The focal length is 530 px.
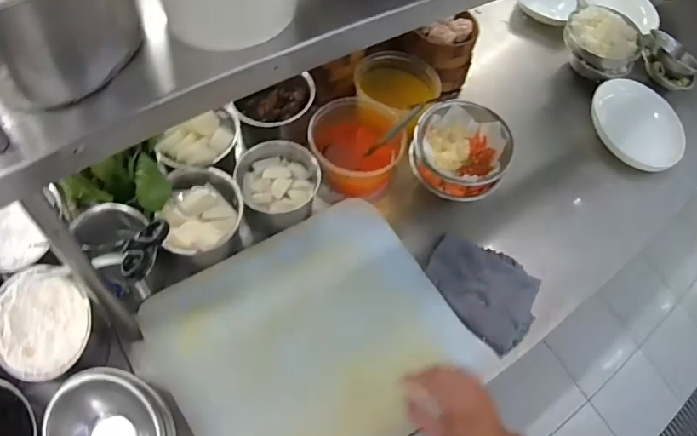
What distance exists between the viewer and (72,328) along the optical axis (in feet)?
2.061

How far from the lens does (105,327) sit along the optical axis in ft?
2.205

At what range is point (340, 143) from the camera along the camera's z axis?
2.748 ft

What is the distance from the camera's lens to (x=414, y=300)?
73.9 centimetres

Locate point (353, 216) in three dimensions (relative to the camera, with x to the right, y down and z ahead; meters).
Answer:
(0.008, -0.003, 0.789)

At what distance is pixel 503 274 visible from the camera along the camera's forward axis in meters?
0.789

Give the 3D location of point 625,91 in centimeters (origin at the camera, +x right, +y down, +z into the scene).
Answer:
(56.5, -24.2, 93.3)

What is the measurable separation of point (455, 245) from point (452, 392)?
0.937ft

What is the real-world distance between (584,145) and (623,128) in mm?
87

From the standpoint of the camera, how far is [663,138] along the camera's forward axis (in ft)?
2.899

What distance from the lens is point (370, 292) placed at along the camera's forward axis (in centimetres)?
73.4

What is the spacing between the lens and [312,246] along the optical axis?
0.758m

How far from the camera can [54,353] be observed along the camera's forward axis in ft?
1.922

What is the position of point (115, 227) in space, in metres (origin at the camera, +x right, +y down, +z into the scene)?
(-0.331, 0.019, 0.698)
